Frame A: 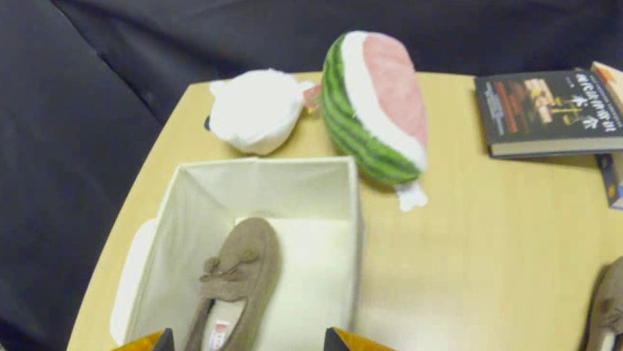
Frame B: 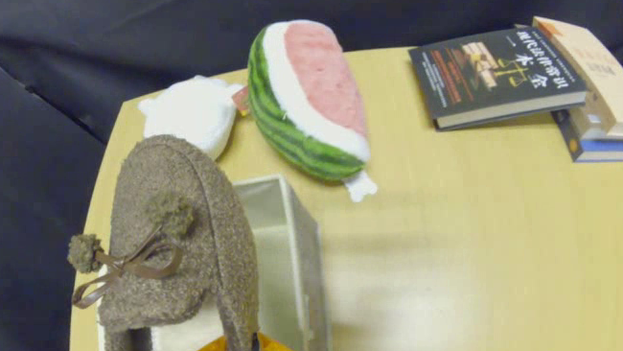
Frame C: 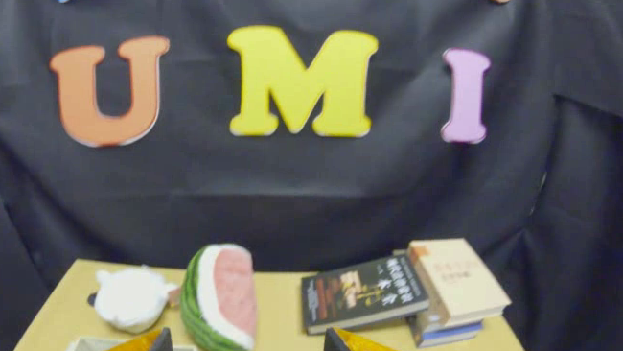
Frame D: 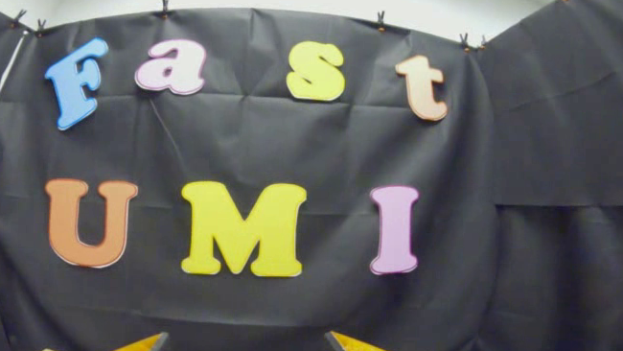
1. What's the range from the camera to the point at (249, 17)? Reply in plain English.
The point at (249, 17) is at a depth of 101.3 centimeters.
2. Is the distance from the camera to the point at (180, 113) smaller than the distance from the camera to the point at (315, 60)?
yep
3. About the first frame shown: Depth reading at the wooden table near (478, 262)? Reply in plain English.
The scene depth at the wooden table near (478, 262) is 34.4 centimeters.
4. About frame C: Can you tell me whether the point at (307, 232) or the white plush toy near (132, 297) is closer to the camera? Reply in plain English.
Of the point at (307, 232) and the white plush toy near (132, 297), the shallower in depth is the white plush toy near (132, 297).
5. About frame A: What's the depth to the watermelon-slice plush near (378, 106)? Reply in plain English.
Looking through the camera, the watermelon-slice plush near (378, 106) is about 37.7 centimeters away.
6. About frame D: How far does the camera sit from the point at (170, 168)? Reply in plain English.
In camera coordinates, the point at (170, 168) has a depth of 85.2 centimeters.
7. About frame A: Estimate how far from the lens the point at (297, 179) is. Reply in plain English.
Along the camera's viewing axis, the point at (297, 179) is 31.8 centimeters out.
